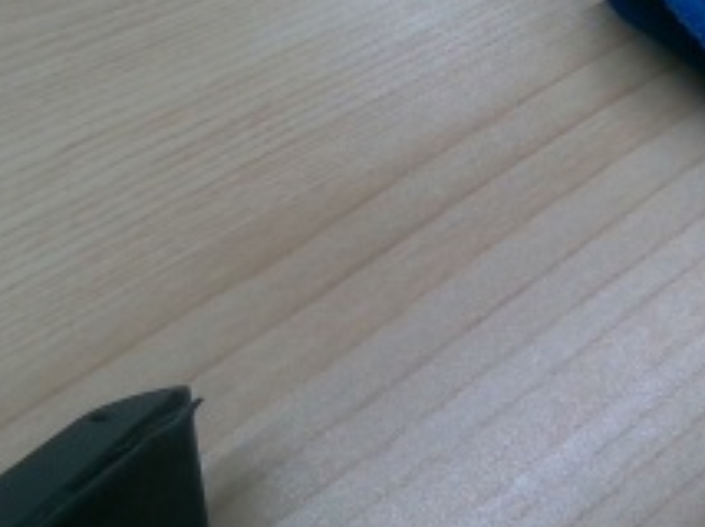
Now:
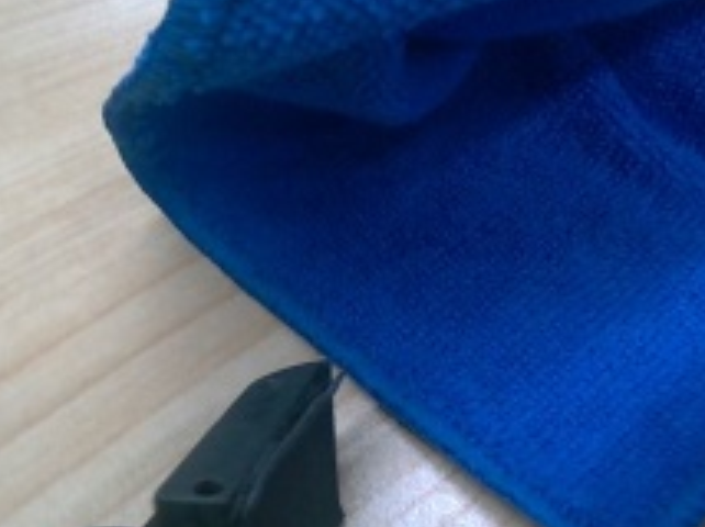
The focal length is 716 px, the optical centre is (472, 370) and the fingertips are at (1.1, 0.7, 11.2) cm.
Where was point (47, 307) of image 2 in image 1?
[511, 71]
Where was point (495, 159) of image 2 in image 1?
out of view
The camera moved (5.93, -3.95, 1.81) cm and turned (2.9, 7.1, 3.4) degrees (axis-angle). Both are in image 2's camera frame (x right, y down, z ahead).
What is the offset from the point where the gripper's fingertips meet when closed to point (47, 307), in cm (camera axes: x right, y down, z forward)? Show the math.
Same point in image 1: (511, 71)
Lens distortion: small
Without the rotation = (511, 71) rotated by (-2.9, -7.1, -3.4) degrees = (406, 113)
Parallax in x = 406 - 47 = 359 px
Pixels from centre = 406 - 472 = -66 px
Depth = (focal length * move right - pixels from centre * move ahead) / parallax = (716 * 5.93 - (-66) * 1.81) / 359 = (4245.88 - (-119.46)) / 359 = 4365.34 / 359 = 12.2 cm
Right of the camera = (x - centre x) * depth / focal length = (47 - 472) * 12.2 / 716 = -7.2 cm
Down from the camera = (y - centre y) * depth / focal length = (307 - 370) * 12.2 / 716 = -1.1 cm
From the fingertips = (right, down, depth) - fingertips = (-7.2, -1.1, 12.2) - (1.1, 0.7, 11.2) = (-8.3, -1.8, 1.0) cm
Is that point where the fingertips would close? no
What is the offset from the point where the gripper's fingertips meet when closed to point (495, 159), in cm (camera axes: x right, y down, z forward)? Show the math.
Same point in image 1: out of view, so can't triangulate
Depth ≈ 12.2 cm
Right of the camera = (x - centre x) * depth / focal length = (495 - 472) * 12.2 / 716 = 0.4 cm
Down from the camera = (y - centre y) * depth / focal length = (159 - 370) * 12.2 / 716 = -3.6 cm
From the fingertips = (right, down, depth) - fingertips = (0.4, -3.6, 12.2) - (1.1, 0.7, 11.2) = (-0.7, -4.3, 1.0) cm
Is that point where the fingertips would close? no
